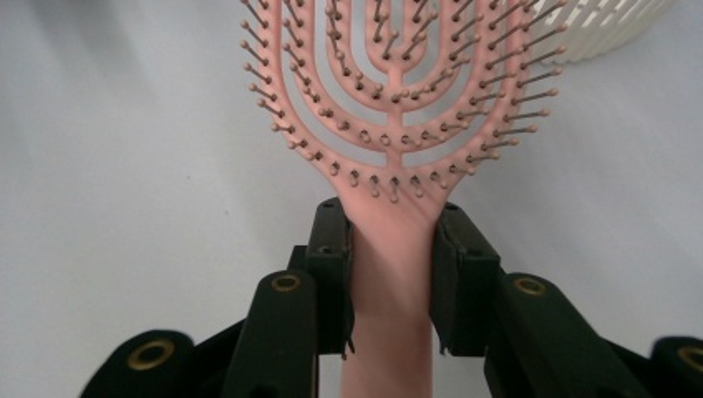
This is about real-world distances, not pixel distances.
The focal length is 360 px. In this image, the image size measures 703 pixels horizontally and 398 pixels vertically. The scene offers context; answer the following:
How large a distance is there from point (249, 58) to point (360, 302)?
0.17 m

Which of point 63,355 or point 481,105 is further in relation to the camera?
point 63,355

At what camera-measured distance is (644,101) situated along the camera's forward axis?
0.18 metres

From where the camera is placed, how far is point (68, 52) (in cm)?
22.0

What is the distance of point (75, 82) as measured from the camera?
0.698ft

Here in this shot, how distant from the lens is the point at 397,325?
0.08m

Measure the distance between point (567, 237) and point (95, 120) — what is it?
0.26m

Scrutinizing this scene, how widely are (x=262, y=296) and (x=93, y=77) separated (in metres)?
0.22

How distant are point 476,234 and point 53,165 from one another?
227 millimetres

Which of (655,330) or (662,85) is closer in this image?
(655,330)

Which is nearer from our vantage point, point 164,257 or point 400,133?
point 400,133

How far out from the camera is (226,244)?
0.581 ft

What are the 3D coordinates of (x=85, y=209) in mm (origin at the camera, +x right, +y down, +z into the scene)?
(-140, 6, 188)

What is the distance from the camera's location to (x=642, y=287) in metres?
0.16

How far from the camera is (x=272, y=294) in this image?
0.209 feet

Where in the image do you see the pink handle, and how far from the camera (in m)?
[390,274], 0.083 m

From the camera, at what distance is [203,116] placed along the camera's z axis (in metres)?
0.20

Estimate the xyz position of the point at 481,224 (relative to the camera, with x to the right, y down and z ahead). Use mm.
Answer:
(62, 12, 171)
